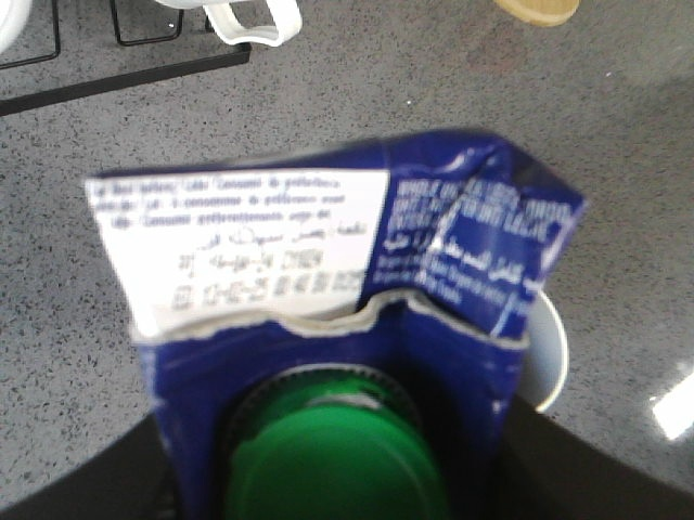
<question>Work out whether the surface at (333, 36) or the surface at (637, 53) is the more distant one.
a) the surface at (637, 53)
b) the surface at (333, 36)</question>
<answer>a)</answer>
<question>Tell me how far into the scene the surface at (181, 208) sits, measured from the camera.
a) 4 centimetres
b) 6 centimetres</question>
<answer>b)</answer>
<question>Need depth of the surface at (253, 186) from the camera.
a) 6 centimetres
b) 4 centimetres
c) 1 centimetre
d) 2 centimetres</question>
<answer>a)</answer>
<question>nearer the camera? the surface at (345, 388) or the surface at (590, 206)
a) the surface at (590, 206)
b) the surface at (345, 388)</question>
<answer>b)</answer>
